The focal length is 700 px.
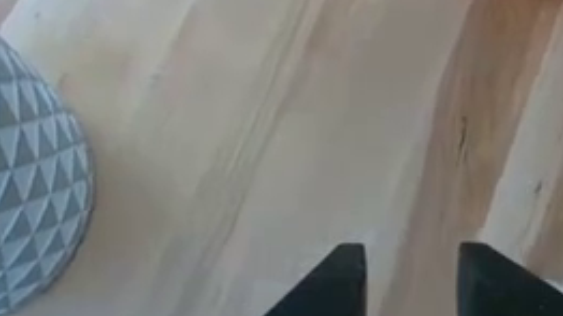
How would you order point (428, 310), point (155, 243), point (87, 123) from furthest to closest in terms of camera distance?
point (87, 123) → point (155, 243) → point (428, 310)

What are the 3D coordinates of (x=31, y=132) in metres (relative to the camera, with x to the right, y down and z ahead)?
(-0.094, -0.010, 0.274)

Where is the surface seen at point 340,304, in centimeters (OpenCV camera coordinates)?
(0.7, 1.7, 8.2)

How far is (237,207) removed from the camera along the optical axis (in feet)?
1.106

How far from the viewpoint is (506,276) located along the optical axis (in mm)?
90

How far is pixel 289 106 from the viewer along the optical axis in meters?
0.350

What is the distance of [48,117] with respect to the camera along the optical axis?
296mm

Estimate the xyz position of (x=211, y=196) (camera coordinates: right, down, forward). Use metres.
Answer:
(-0.033, 0.019, 0.340)

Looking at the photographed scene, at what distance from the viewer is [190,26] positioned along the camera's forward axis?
1.212ft

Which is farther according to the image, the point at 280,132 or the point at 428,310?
the point at 280,132

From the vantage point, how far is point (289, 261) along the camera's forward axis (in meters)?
0.327

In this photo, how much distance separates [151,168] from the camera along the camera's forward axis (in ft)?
1.142

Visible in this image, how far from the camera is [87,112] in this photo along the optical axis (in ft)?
1.183

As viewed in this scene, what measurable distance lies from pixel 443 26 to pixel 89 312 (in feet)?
0.728

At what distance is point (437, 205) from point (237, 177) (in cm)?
9.7

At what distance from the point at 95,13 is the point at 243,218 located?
13.8 centimetres

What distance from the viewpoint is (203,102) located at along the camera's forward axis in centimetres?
35.6

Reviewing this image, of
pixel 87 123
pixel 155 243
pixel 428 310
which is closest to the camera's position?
pixel 428 310

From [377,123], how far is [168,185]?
0.106 meters

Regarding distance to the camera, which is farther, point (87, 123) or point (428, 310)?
point (87, 123)

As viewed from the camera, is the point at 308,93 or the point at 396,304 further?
the point at 308,93

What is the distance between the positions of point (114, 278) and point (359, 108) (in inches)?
5.58

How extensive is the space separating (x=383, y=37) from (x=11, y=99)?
182 millimetres
